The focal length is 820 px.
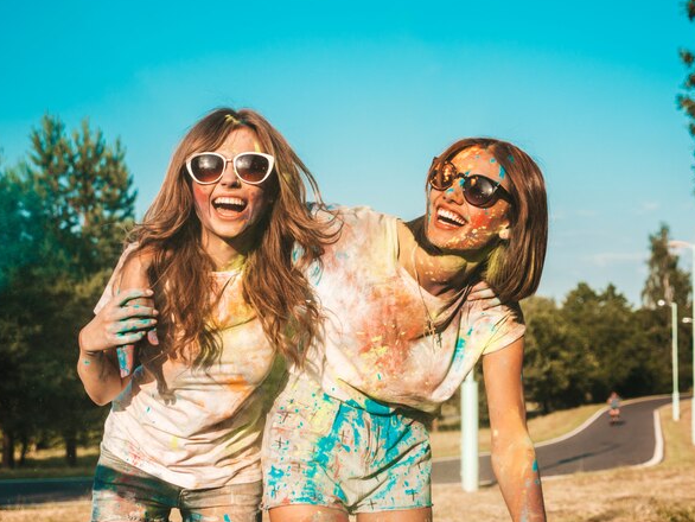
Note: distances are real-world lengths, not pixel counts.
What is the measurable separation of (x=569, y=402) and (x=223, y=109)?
61.3m

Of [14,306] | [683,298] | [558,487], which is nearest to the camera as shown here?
[558,487]

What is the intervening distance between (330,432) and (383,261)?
0.68 metres

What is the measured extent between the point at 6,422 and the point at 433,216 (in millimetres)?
22552

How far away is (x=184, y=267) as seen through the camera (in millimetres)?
3164

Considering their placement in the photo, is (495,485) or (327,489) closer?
(327,489)

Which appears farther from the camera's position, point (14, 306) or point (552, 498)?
point (14, 306)

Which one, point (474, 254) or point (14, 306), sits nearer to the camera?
point (474, 254)

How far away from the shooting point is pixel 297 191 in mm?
3334

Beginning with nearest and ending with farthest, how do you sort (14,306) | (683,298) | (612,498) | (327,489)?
(327,489) < (612,498) < (14,306) < (683,298)

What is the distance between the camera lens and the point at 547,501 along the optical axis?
1087 centimetres

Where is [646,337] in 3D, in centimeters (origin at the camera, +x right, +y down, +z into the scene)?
(2604, 665, 7152)

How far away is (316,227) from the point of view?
3.28 metres

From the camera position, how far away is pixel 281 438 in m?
3.09

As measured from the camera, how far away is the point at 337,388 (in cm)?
312

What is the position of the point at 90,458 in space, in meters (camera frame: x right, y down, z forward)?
(-9.29, 7.15, 29.56)

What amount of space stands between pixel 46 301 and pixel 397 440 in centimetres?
2186

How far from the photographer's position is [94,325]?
2942 mm

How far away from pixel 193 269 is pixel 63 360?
2095cm

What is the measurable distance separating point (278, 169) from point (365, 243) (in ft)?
1.52

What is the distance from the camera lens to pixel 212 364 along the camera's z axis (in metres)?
3.14

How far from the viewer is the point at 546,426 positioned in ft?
140

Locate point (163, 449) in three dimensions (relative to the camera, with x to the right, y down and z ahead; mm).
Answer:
(-725, 739, 3215)
